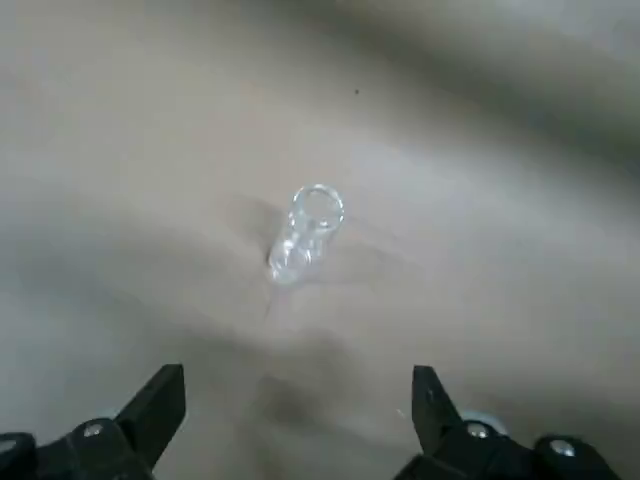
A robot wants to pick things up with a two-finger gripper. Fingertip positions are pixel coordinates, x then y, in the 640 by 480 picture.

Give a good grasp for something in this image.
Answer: [[278, 204], [345, 242]]

